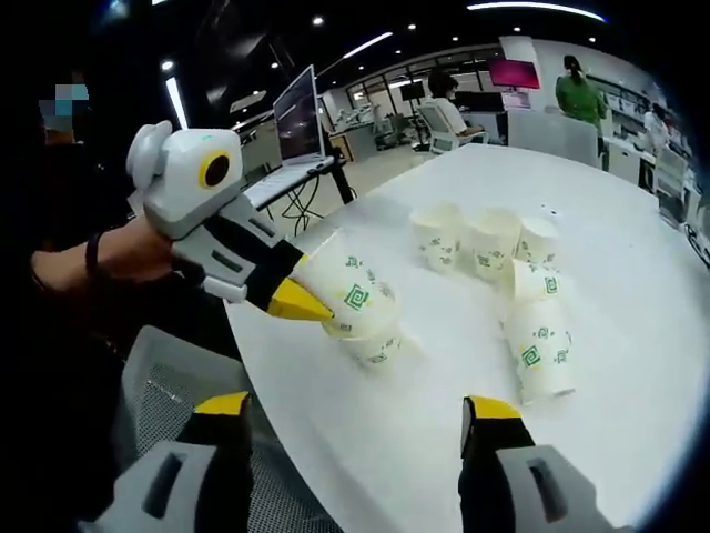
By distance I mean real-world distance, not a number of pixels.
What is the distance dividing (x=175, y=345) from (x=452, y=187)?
68.2 centimetres

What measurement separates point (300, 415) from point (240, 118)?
590.1 cm

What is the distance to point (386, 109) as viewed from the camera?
4298 millimetres

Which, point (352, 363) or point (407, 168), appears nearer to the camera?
point (352, 363)

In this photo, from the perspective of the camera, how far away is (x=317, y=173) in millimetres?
469

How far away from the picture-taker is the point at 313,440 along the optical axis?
205 mm

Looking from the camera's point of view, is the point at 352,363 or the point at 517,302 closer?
the point at 517,302

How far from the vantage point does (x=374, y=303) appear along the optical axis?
193 millimetres

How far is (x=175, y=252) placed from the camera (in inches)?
5.15

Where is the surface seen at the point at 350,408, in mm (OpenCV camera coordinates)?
(-6, 131, 224)

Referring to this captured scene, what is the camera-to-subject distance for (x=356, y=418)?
21.3 centimetres

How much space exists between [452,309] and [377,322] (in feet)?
0.426

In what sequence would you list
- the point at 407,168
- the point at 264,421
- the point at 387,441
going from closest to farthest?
the point at 387,441, the point at 264,421, the point at 407,168

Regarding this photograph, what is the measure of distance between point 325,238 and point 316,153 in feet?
0.670

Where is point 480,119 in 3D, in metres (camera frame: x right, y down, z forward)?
(2.028, -2.685, 2.648)

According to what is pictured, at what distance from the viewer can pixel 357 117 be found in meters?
4.199

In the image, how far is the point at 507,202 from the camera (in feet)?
1.357

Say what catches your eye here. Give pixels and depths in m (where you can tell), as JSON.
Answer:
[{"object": "grey mesh chair", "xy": [166, 376]}, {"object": "laptop", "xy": [297, 110], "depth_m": 0.461}]
